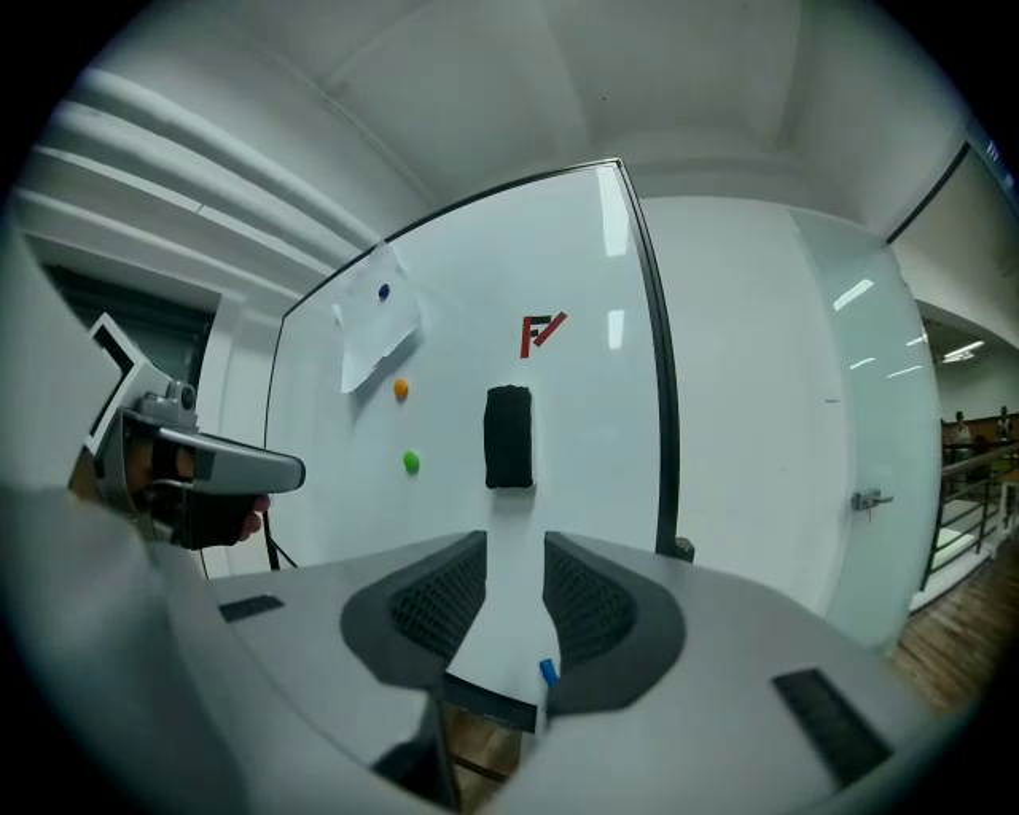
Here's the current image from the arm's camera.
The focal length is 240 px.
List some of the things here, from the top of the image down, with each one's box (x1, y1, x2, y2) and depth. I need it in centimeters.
whiteboard: [266, 161, 678, 705], 29.5 cm
white paper sheet: [333, 242, 422, 393], 43.2 cm
black whiteboard eraser: [484, 385, 533, 489], 26.1 cm

